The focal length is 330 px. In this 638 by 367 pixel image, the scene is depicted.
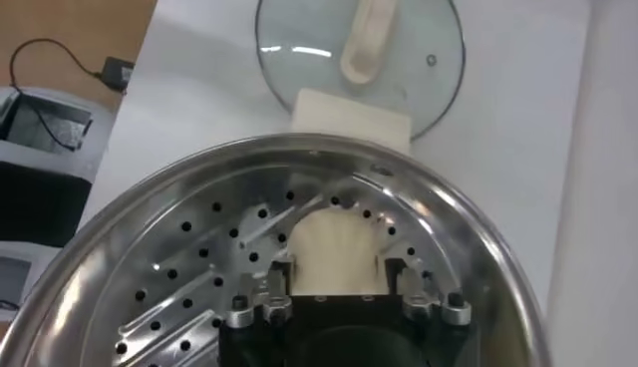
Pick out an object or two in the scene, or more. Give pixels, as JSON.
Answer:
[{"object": "baozi", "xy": [336, 257]}]

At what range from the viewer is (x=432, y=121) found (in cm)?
43.5

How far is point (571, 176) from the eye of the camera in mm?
474

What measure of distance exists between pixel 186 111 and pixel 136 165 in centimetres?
8.5

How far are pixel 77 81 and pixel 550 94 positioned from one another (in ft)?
4.091

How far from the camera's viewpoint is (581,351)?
41.5cm

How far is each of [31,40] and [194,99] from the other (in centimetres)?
102.8

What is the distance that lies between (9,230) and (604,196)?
1099 mm

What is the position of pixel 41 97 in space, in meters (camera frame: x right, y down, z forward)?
(-0.702, -0.231, 0.814)

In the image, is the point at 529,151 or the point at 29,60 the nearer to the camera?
the point at 529,151

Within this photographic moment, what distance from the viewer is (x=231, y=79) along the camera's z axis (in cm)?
40.5

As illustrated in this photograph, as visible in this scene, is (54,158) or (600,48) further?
(54,158)

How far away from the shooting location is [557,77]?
485mm

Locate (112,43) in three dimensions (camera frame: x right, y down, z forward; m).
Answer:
(-0.677, -0.472, 1.050)

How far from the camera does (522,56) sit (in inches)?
18.80

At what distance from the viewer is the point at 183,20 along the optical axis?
404 mm

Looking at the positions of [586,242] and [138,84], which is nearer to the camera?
[138,84]

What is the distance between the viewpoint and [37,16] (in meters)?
1.019
